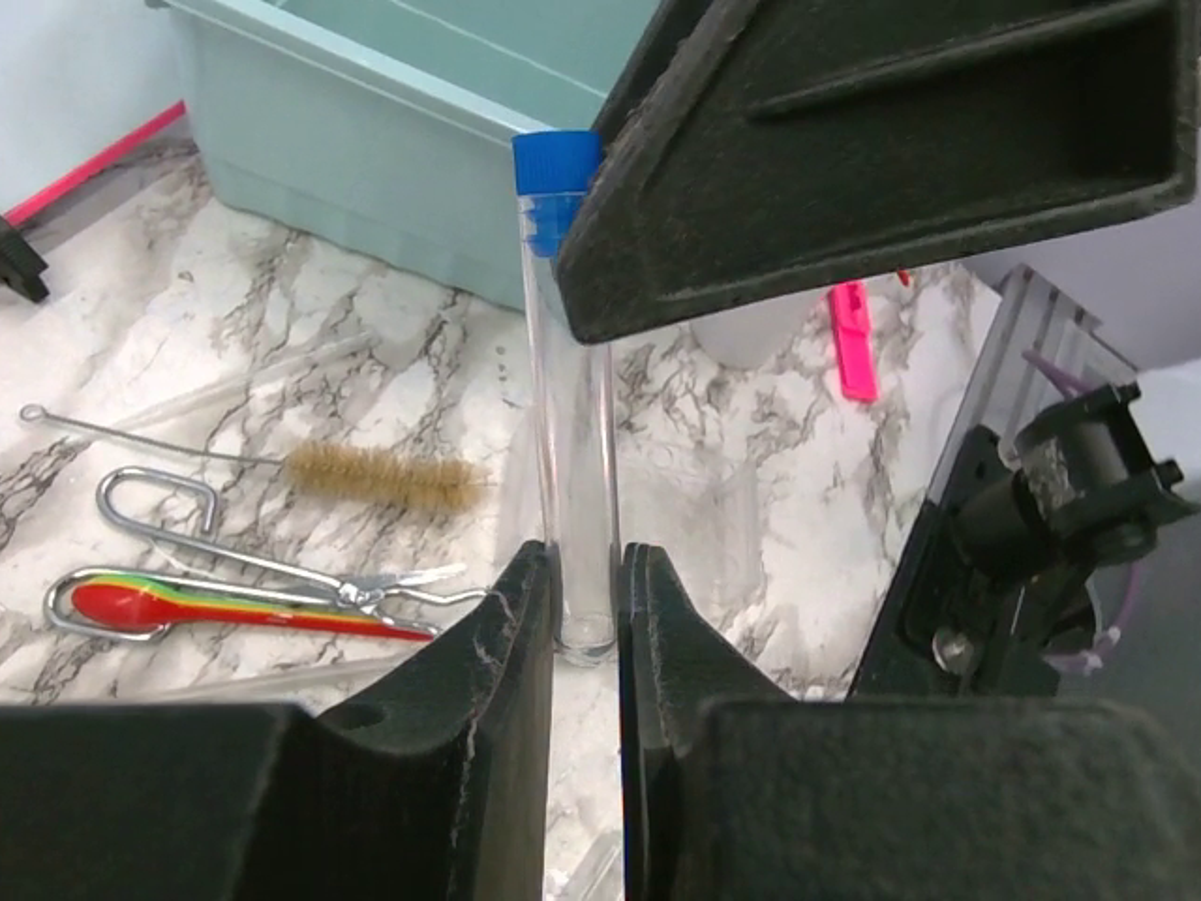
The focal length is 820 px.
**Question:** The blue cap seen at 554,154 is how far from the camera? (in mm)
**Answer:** The depth is 113mm.

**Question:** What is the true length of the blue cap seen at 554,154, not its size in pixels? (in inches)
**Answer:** I'd say 0.5in.

